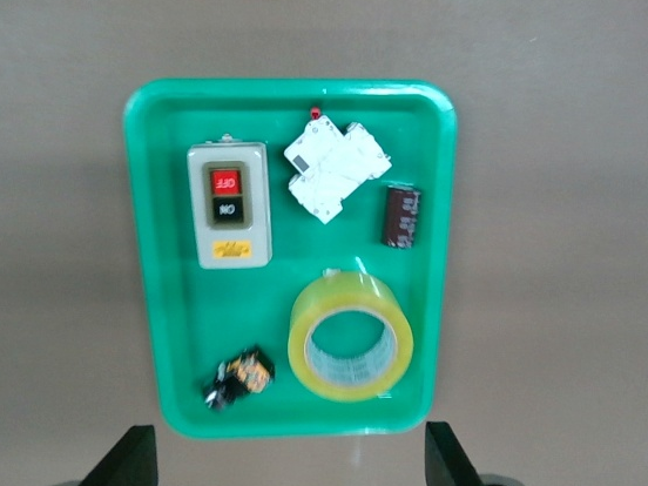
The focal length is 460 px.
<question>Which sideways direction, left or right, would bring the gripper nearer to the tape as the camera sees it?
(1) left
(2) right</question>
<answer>(2)</answer>
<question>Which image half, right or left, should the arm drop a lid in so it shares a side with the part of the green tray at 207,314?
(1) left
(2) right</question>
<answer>(1)</answer>
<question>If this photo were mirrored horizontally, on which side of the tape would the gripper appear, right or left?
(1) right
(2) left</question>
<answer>(1)</answer>
